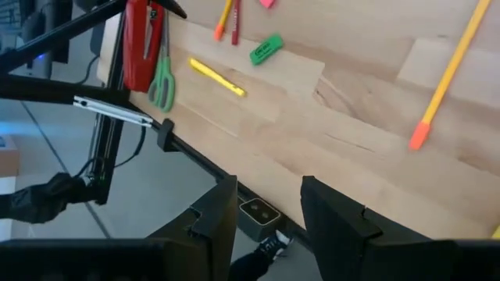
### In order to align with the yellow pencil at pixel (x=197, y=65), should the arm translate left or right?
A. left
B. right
A. left

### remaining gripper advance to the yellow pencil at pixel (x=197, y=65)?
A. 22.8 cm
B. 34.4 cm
B. 34.4 cm

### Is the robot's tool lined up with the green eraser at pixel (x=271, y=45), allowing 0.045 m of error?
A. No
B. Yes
A. No

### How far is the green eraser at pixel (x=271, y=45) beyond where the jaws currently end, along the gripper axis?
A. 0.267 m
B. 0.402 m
A. 0.267 m

